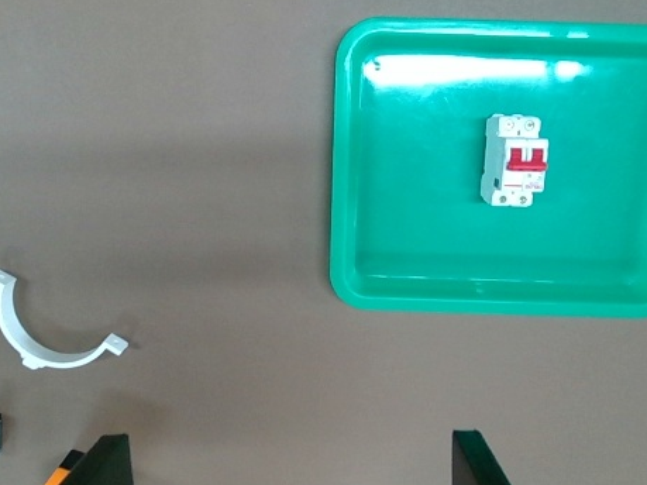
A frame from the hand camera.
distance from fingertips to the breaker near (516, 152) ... 35.9 centimetres
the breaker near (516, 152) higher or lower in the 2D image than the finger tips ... higher
